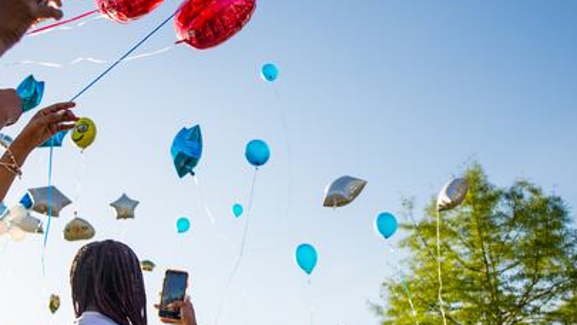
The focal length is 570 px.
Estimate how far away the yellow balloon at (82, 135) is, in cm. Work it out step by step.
Endpoints: (84, 117), (84, 149)
Real size ≈ 34.7 cm
Apparent size = 149 − 117 = 32 px
Depth = focal length × real size / apparent size = 570 × 34.7 / 32 = 618.1 cm
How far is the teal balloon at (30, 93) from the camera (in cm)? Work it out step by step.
Endpoints: (30, 74), (30, 110)
Real size ≈ 35.0 cm
Apparent size = 110 − 74 = 36 px
Depth = focal length × real size / apparent size = 570 × 35.0 / 36 = 554.2 cm
